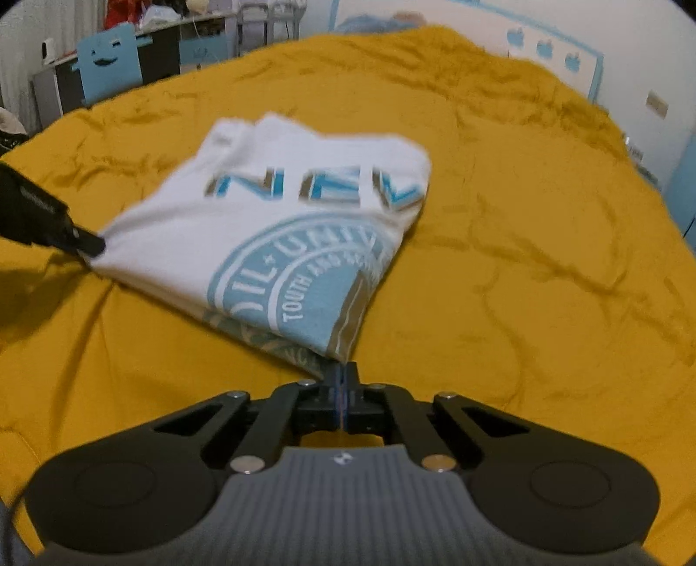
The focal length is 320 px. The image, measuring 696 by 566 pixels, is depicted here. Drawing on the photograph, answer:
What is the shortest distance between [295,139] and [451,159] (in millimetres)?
223

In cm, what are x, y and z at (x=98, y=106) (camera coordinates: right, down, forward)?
(-57.1, -44.0, 49.1)

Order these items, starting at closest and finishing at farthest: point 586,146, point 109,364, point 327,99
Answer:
point 109,364
point 327,99
point 586,146

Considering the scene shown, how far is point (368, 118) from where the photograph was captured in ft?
1.62

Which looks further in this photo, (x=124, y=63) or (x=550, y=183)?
(x=124, y=63)

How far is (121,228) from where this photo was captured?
0.721 ft

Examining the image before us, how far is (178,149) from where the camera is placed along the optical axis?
0.37m

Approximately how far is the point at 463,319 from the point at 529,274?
10.0 centimetres

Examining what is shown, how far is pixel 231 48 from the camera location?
4.450ft

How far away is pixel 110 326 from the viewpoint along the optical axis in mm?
183

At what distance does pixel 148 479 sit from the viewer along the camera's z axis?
0.05 m

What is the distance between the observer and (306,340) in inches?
5.87

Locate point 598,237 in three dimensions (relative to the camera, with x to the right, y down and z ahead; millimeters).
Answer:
(328, -76, 318)

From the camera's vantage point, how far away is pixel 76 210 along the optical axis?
0.852ft

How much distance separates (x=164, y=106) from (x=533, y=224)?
2.213 ft

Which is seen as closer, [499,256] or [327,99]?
[499,256]

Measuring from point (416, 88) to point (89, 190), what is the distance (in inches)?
34.64

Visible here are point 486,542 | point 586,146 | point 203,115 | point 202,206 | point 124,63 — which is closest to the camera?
point 486,542

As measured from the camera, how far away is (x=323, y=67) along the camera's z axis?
2.671 ft

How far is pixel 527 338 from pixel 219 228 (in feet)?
0.78

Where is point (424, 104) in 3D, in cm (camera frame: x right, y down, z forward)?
(17.9, -42.6, 61.5)

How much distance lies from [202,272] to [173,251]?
0.118 ft

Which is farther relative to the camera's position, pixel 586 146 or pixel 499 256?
pixel 586 146
